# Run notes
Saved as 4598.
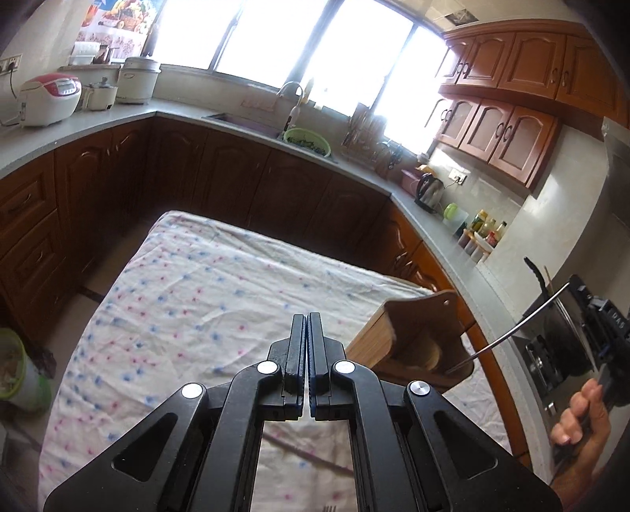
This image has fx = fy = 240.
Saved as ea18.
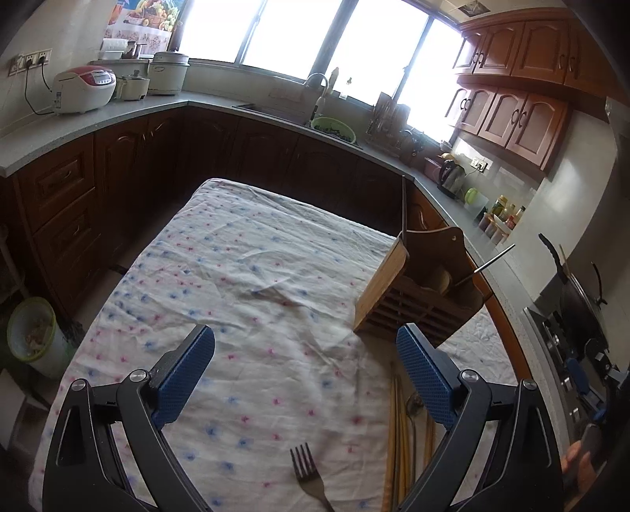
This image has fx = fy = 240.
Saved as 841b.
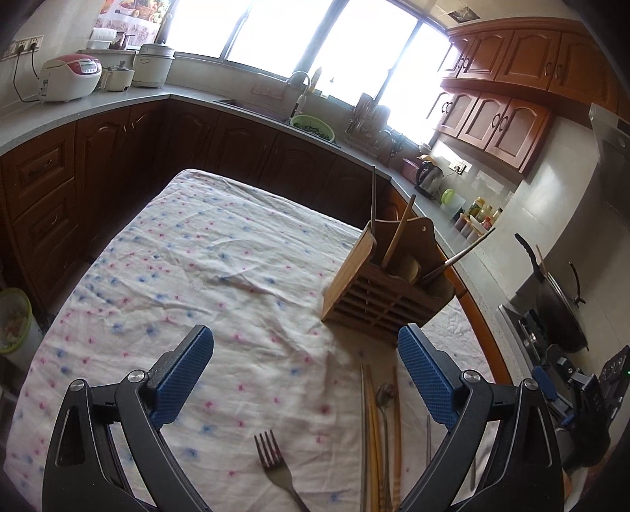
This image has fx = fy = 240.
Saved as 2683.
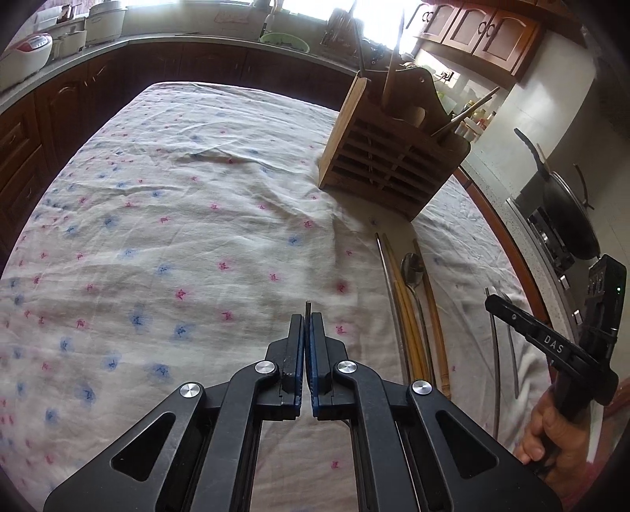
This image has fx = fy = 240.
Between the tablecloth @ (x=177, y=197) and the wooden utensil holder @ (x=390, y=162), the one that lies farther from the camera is the wooden utensil holder.
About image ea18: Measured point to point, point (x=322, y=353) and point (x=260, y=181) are 1277 millimeters apart.
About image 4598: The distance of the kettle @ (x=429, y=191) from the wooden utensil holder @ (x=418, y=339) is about 1386 millimeters.
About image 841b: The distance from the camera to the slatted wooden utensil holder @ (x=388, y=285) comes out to 290 millimeters.
